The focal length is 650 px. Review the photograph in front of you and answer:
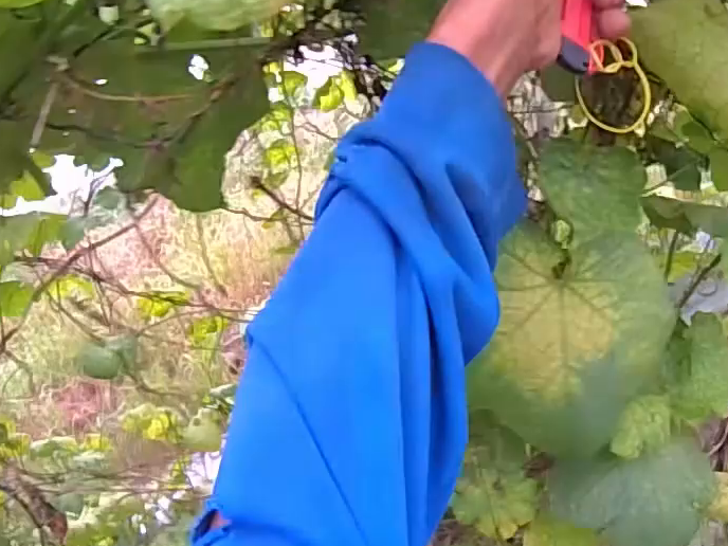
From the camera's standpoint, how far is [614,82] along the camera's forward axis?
20.26 inches

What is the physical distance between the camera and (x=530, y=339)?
0.409 meters

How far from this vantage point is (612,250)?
0.422m

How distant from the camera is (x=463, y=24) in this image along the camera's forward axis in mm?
263

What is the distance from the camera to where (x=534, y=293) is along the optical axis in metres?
0.420

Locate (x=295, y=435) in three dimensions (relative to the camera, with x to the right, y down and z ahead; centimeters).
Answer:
(-2.5, 5.5, 22.2)

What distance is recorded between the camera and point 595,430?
412 millimetres

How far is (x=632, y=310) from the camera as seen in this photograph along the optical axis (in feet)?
1.317

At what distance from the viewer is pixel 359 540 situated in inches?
8.39

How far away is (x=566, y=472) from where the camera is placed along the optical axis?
0.484 metres
